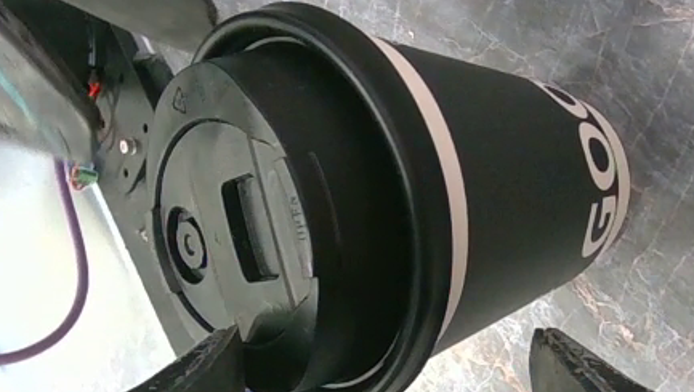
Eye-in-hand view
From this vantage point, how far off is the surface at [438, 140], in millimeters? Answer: 131
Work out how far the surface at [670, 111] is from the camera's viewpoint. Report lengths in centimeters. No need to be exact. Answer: 20
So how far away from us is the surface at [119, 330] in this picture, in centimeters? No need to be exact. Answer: 49
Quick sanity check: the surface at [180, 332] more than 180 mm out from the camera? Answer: yes
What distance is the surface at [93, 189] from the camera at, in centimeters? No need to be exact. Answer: 50
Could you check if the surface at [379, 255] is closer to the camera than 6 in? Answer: yes
